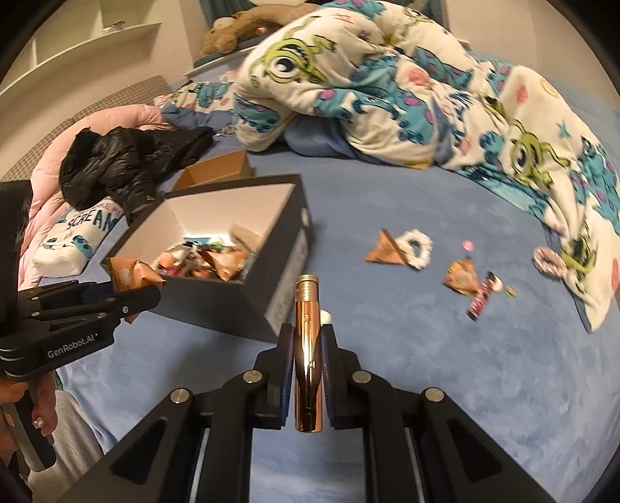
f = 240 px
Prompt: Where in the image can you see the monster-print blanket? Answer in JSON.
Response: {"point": [388, 77]}

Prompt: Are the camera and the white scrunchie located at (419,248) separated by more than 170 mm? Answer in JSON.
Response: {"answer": true}

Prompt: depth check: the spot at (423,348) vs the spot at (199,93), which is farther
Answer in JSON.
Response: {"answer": "spot at (199,93)"}

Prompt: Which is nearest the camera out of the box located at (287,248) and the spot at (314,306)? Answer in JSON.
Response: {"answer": "spot at (314,306)"}

